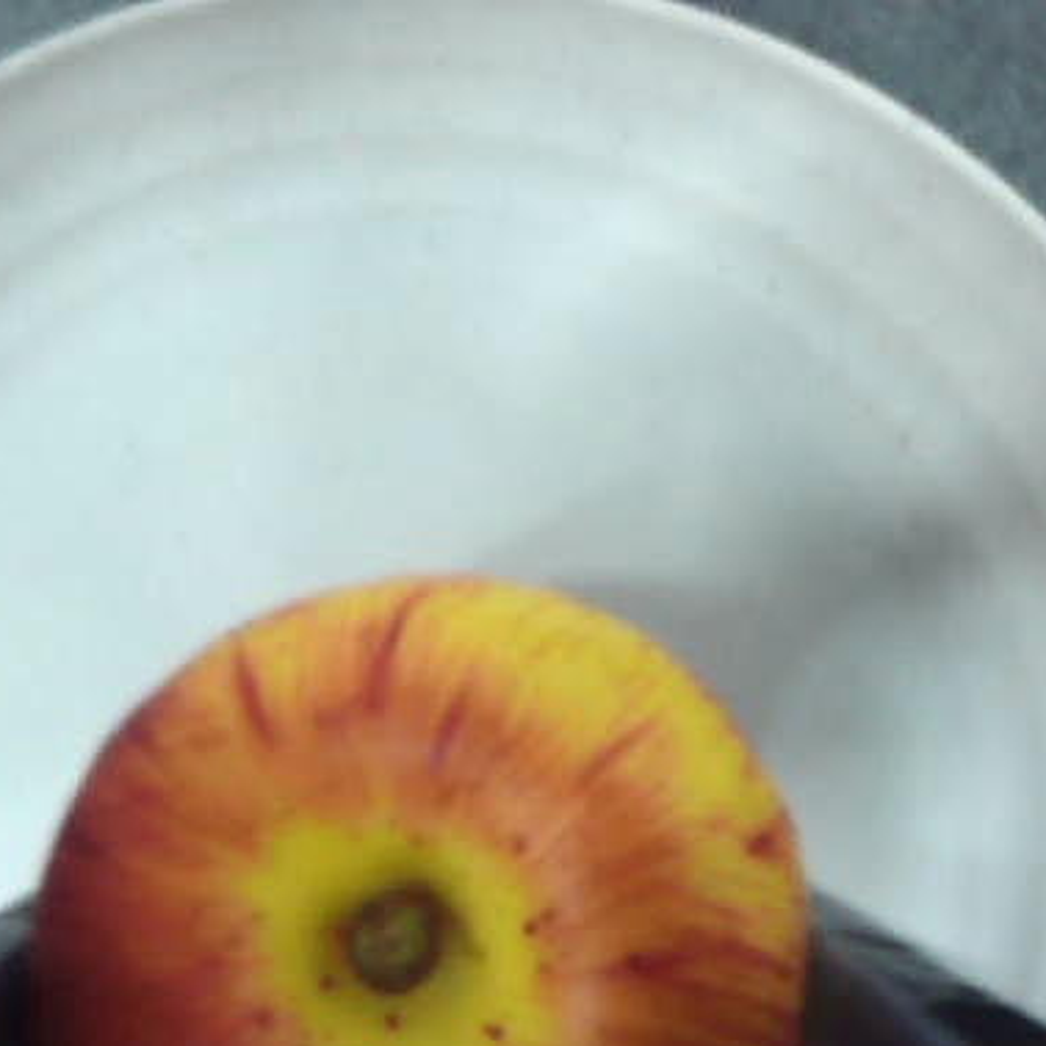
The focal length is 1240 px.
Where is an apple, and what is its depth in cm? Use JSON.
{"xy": [421, 900], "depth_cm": 10.0}
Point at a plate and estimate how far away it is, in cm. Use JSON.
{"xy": [231, 305], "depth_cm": 17.1}
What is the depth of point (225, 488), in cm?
17.0
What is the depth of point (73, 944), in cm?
10.3
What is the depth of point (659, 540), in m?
0.163
